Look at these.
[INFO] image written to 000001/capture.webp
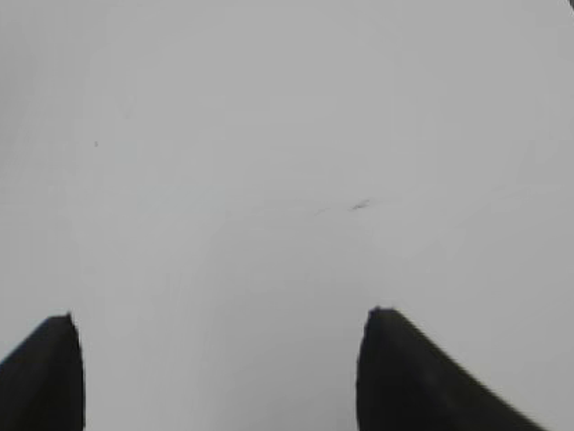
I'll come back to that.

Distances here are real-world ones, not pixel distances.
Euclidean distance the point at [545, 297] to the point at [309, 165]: 0.148m
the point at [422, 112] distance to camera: 0.440m
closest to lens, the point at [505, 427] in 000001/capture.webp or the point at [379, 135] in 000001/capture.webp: the point at [505, 427] in 000001/capture.webp
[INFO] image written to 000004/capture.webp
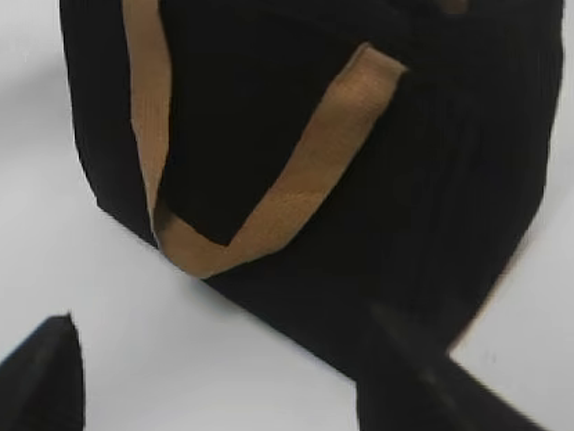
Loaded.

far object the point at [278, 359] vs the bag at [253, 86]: the point at [278, 359]
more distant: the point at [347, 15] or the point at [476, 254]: the point at [476, 254]
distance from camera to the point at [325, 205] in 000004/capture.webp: 0.331m
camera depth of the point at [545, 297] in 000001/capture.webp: 0.371m
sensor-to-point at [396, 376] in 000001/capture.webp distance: 0.100m
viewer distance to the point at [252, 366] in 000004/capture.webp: 0.396m
